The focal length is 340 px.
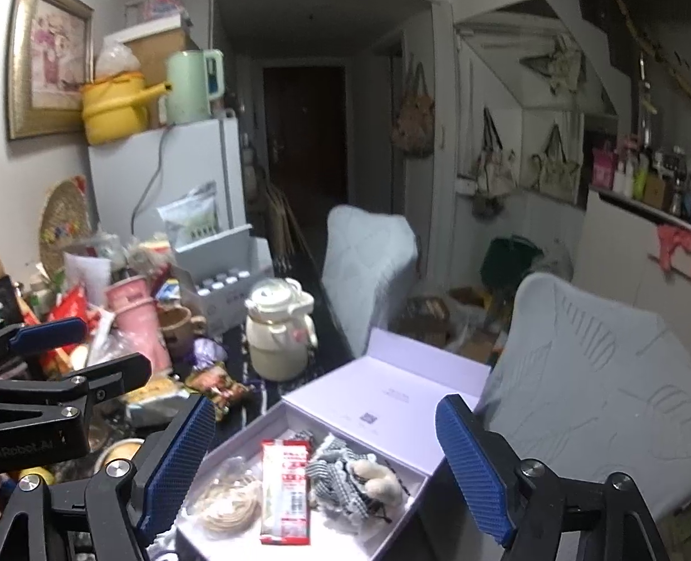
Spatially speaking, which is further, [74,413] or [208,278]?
[208,278]

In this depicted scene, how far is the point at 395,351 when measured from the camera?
22.95 inches

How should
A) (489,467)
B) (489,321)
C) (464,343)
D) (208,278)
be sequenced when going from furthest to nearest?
(489,321) > (464,343) > (208,278) > (489,467)

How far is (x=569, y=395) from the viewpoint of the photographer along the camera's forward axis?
0.408m

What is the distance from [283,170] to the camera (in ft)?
12.146

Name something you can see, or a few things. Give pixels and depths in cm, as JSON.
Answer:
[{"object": "raised lid", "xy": [388, 379], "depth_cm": 53.5}, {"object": "white box", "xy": [400, 517], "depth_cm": 28.0}, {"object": "cream pot", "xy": [276, 335], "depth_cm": 50.5}, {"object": "pink cup", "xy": [137, 313], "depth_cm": 49.6}]

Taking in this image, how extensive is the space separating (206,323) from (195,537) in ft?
1.407

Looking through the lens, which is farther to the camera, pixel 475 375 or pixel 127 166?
pixel 127 166

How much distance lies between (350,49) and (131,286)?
3470 mm

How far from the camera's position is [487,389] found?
1.794ft

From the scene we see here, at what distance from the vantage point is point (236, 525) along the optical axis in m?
0.295

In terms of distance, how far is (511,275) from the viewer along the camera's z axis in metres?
1.896

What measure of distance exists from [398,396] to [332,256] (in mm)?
503

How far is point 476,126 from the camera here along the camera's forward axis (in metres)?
1.775

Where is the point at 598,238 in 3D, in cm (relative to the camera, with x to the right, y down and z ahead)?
(114.6, -20.9, 123.4)

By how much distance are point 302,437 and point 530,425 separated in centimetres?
35.2

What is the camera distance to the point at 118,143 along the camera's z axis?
33.11 inches

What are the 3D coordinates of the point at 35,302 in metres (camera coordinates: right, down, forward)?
(-0.710, 0.036, 0.549)
